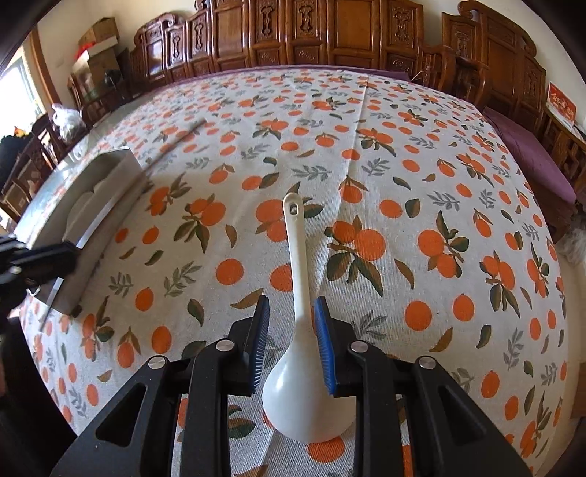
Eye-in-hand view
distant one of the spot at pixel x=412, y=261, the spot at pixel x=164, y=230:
the spot at pixel x=164, y=230
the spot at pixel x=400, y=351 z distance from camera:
12 centimeters
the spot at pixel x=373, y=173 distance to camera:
21 centimeters
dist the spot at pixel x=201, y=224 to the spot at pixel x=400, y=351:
19 centimeters
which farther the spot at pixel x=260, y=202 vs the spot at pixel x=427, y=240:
the spot at pixel x=260, y=202
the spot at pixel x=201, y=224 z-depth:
19 centimeters
